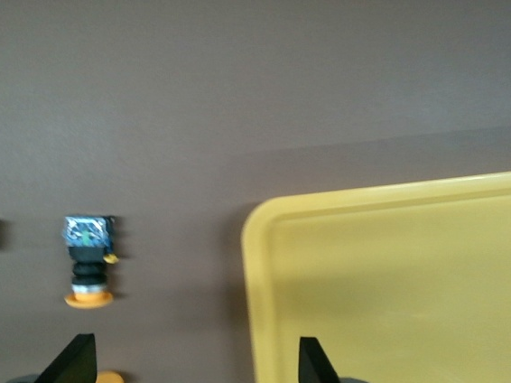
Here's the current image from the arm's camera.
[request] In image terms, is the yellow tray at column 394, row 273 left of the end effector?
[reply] No
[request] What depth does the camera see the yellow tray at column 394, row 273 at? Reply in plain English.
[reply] The picture puts the yellow tray at column 394, row 273 at a depth of 329 mm.
